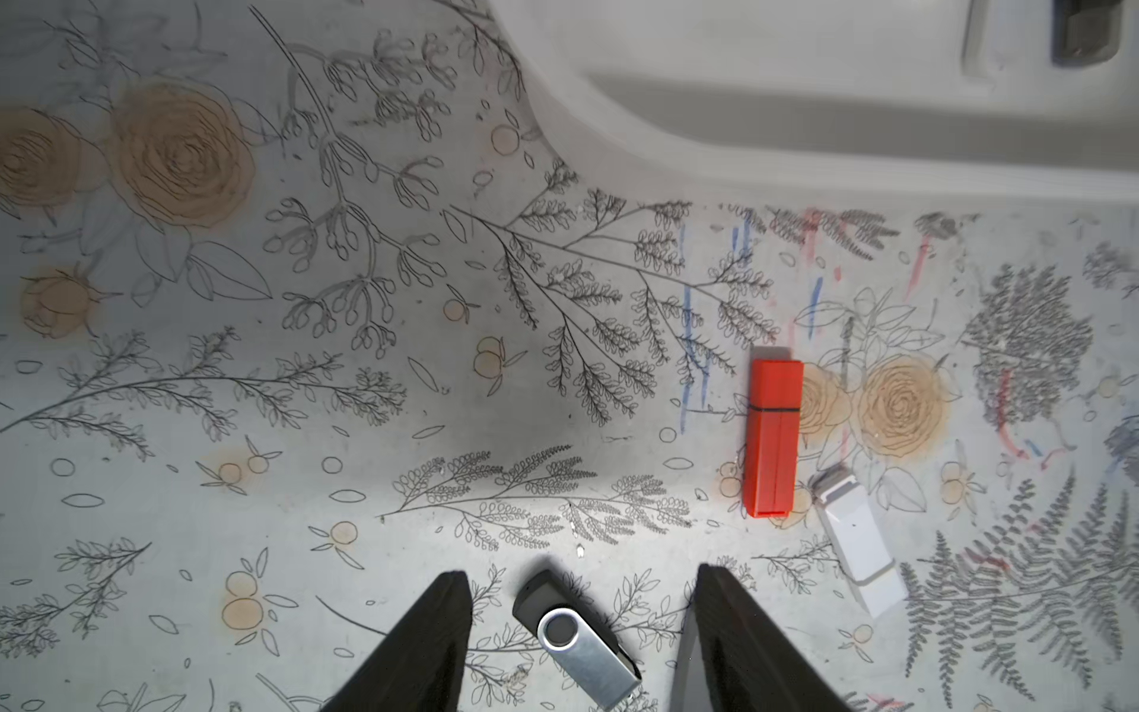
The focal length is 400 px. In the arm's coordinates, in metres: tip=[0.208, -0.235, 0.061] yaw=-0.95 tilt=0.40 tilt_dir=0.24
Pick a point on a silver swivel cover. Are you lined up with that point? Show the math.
Silver swivel cover: pixel (576, 637)
Spot straight below the gripper: (549, 489)
Gap right in the picture ~ 0.008 m
Gap up in the picture ~ -0.047 m
Picture right, in the arm's axes = (cos(yaw), sin(yaw)) = (cos(-0.95), sin(-0.95)) = (0.582, -0.813)
Picture up, in the arm's axes = (-sin(yaw), cos(yaw)) = (0.813, 0.582)
Move = gap right * picture right + gap up * picture up = 0.008 * (0.582, -0.813) + (-0.047) * (0.813, 0.582) = (-0.034, -0.034) m
Target = tip + move = (0.208, -0.235) + (-0.034, -0.034) = (0.174, -0.269) m
Length of the move = sqrt((-0.034)**2 + (-0.034)**2) = 0.048 m
Lined up (within 0.02 m)? 0.048 >= 0.02, so no
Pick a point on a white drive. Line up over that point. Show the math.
White drive: pixel (859, 542)
Spot straight below the gripper: (549, 489)
Gap right in the picture ~ 0.119 m
Gap up in the picture ~ -0.024 m
Picture right, in the arm's axes = (cos(yaw), sin(yaw)) = (cos(-0.95), sin(-0.95)) = (0.582, -0.813)
Picture up, in the arm's axes = (-sin(yaw), cos(yaw)) = (0.813, 0.582)
Move = gap right * picture right + gap up * picture up = 0.119 * (0.582, -0.813) + (-0.024) * (0.813, 0.582) = (0.050, -0.111) m
Target = tip + move = (0.208, -0.235) + (0.050, -0.111) = (0.258, -0.346) m
Length of the move = sqrt(0.050**2 + (-0.111)**2) = 0.122 m
Lined up already (within 0.02 m)? 0.122 >= 0.02, so no
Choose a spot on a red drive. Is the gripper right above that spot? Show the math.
Red drive: pixel (773, 431)
Spot straight below the gripper: (549, 489)
Gap right in the picture ~ 0.081 m
Gap up in the picture ~ 0.020 m
Picture right, in the arm's axes = (cos(yaw), sin(yaw)) = (cos(-0.95), sin(-0.95)) = (0.582, -0.813)
Picture up, in the arm's axes = (-sin(yaw), cos(yaw)) = (0.813, 0.582)
Move = gap right * picture right + gap up * picture up = 0.081 * (0.582, -0.813) + 0.020 * (0.813, 0.582) = (0.063, -0.054) m
Target = tip + move = (0.208, -0.235) + (0.063, -0.054) = (0.271, -0.289) m
Length of the move = sqrt(0.063**2 + (-0.054)**2) = 0.083 m
Lined up (within 0.02 m)? 0.083 >= 0.02, so no
